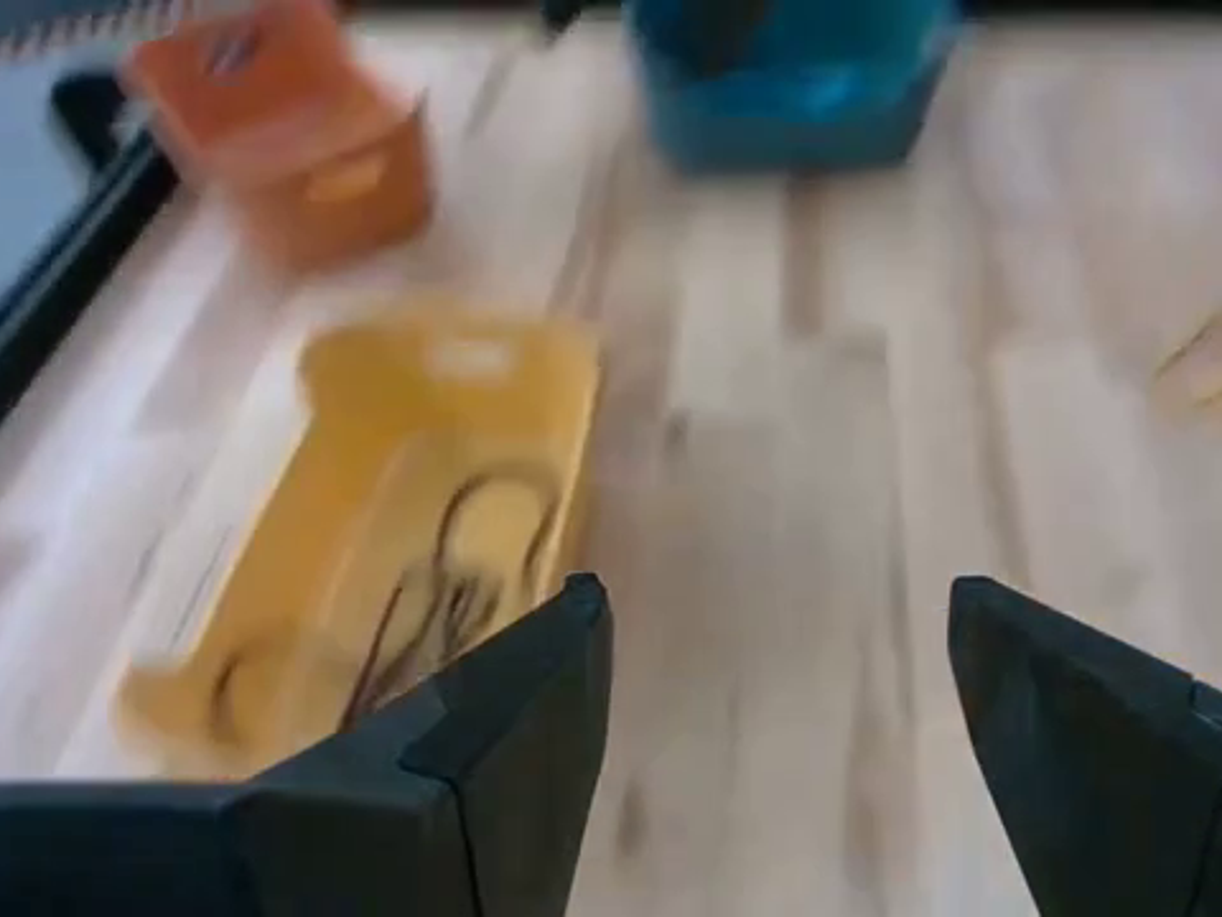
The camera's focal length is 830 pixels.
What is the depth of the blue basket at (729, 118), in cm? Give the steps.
True size: about 13.4 cm
Edge pixels: (645, 86), (933, 86)
Apparent size = 933 - 645 = 288 px
Depth = focal length * true size / apparent size = 830 * 13.4 / 288 = 38.6 cm
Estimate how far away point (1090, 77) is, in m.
0.46
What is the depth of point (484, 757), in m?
0.06
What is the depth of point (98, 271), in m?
0.38
